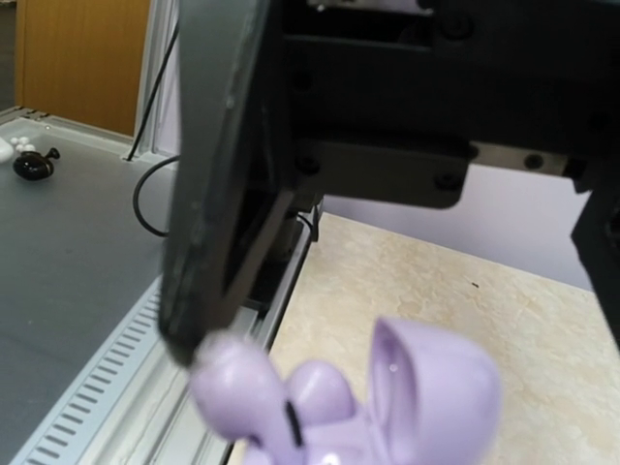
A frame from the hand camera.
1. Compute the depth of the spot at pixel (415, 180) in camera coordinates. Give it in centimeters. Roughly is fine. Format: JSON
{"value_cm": 13}
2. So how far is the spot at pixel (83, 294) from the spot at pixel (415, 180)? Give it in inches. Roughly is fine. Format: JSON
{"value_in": 16}
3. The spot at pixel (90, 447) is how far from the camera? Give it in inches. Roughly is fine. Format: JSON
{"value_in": 12}
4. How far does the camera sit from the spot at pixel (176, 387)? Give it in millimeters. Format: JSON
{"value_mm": 376}
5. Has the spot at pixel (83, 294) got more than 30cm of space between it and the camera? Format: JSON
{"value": true}
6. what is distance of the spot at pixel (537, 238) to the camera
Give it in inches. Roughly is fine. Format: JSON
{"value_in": 29}
